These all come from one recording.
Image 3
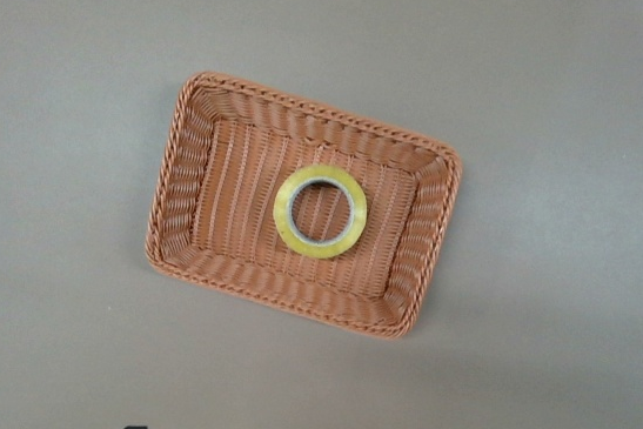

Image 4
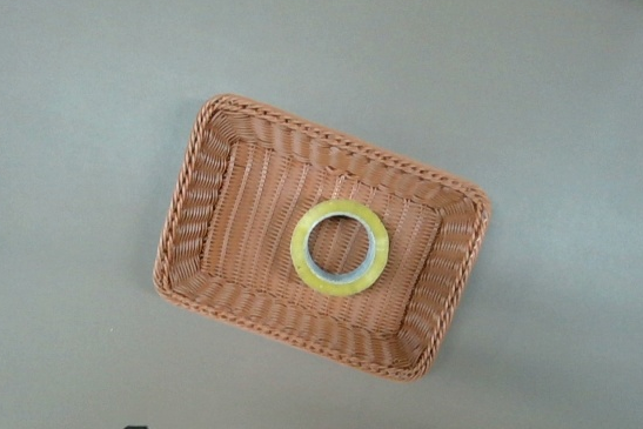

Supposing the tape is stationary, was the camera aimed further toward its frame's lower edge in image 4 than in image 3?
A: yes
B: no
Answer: B
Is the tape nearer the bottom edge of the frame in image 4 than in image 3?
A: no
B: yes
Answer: B
